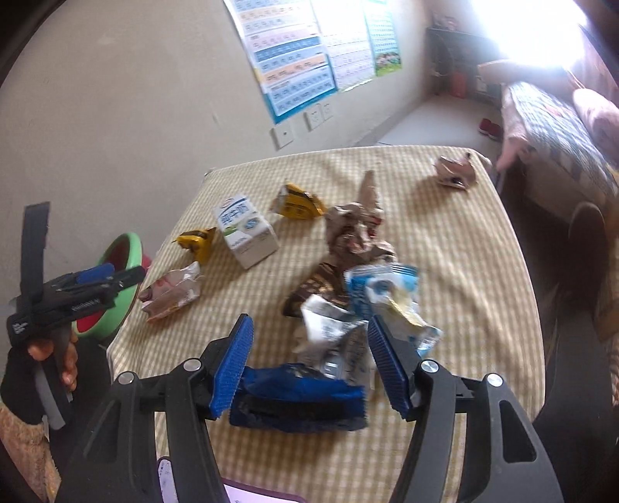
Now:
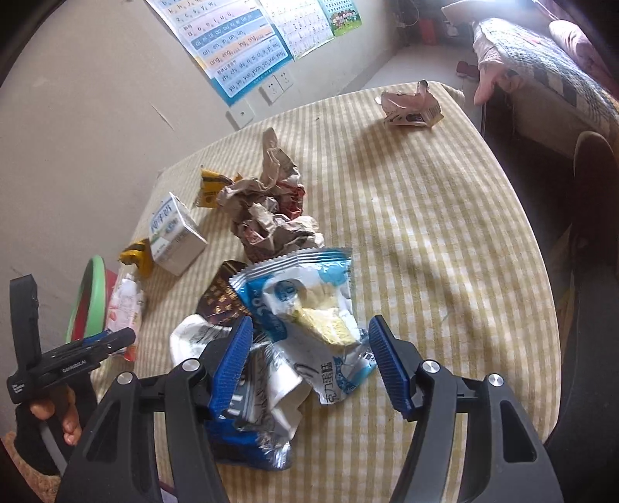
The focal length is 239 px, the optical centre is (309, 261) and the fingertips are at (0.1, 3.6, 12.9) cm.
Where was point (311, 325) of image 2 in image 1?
[400, 313]
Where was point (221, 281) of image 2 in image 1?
[318, 277]
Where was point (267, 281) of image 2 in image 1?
[369, 279]
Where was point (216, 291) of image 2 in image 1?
[314, 283]
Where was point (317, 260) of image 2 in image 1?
[401, 272]
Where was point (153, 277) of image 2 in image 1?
[209, 267]
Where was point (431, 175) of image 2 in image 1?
[465, 227]
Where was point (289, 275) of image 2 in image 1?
[386, 277]
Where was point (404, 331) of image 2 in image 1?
[446, 328]
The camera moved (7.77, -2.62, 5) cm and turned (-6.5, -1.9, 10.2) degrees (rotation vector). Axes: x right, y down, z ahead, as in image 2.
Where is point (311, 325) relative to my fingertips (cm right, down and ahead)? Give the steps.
Match in image 1: (400, 313)
Lens distortion: too large to triangulate
Depth by eye ≈ 11.8 cm
Right of the camera = (x - centre x) × depth / focal length = (311 - 309) × 11.8 / 239 = 0.1 cm
Down from the camera = (y - centre y) × depth / focal length = (325 - 261) × 11.8 / 239 = 3.2 cm
From the fingertips = (right, down, depth) - fingertips = (0.1, 3.2, 11.8) - (0.1, 3.6, 12.9) = (0.0, -0.4, -1.1) cm
Between the fingers? yes
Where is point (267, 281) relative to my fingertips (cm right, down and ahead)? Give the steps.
Match in image 1: (369, 279)
Lens distortion: small
With the camera's turn undone = (369, 279) rotated by (6.5, 1.9, -10.2) degrees = (377, 240)
Shift in x = 377 - 267 = 110 px
Pixels from centre = 377 - 309 = 68 px
Depth = (focal length × move right - pixels from centre × move ahead) / shift = (239 × 7.77 - 68 × 5) / 110 = (1857.03 - 340) / 110 = 1517.03 / 110 = 13.8 cm
Right of the camera = (x - centre x) × depth / focal length = (267 - 309) × 13.8 / 239 = -2.4 cm
Down from the camera = (y - centre y) × depth / focal length = (281 - 261) × 13.8 / 239 = 1.2 cm
From the fingertips = (right, down, depth) - fingertips = (-2.4, 1.2, 13.8) - (0.1, 3.6, 12.9) = (-2.5, -2.4, 0.9) cm
Between the fingers? no
